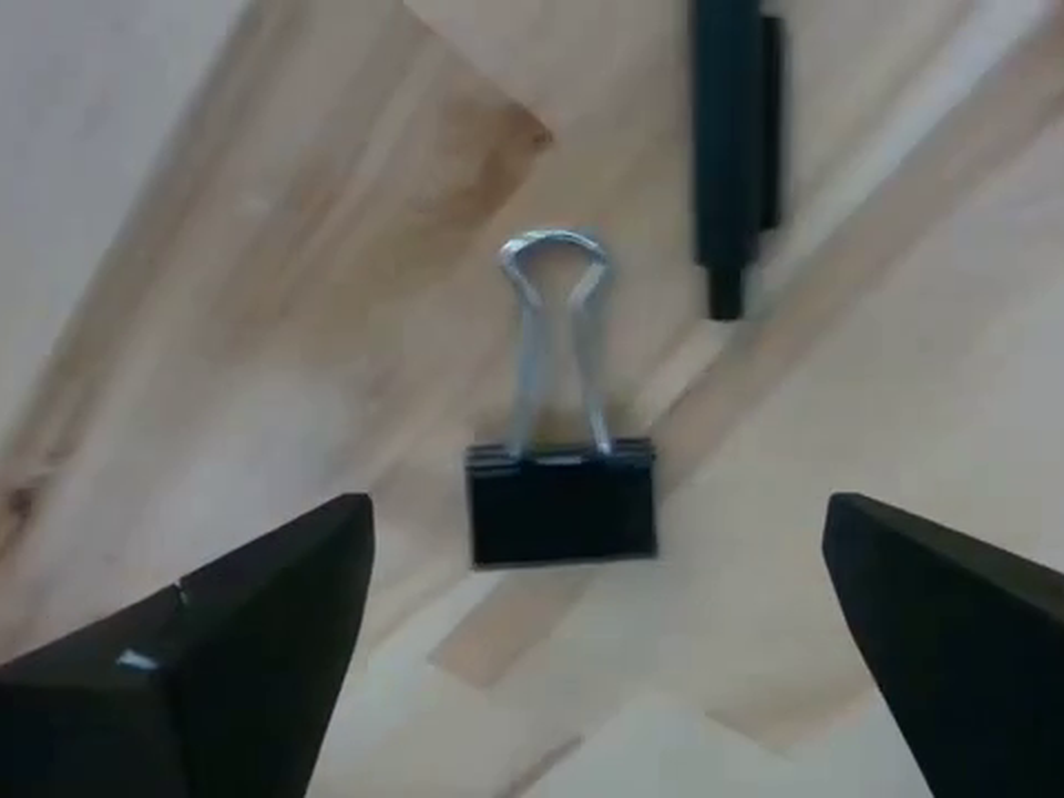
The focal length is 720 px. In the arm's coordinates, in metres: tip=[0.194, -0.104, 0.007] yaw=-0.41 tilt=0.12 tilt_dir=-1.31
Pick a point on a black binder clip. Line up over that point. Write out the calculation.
Black binder clip: at (561, 497)
Spot straight below the gripper: (594, 445)
Gap right in the image ~ -0.006 m
Gap up in the image ~ -0.010 m
Image right, in the arm's axes = (cos(yaw), sin(yaw)) = (cos(-0.41), sin(-0.41)) = (0.917, -0.399)
Image up, in the arm's axes = (-sin(yaw), cos(yaw)) = (0.399, 0.917)
Move = gap right * image right + gap up * image up = -0.006 * (0.917, -0.399) + (-0.010) * (0.399, 0.917) = (-0.009, -0.007) m
Goal = tip + move = (0.194, -0.104) + (-0.009, -0.007) = (0.185, -0.111) m
Length of the move = sqrt((-0.009)**2 + (-0.007)**2) = 0.011 m
Lined up to begin with (within 0.02 m)? 0.011 < 0.02, so yes
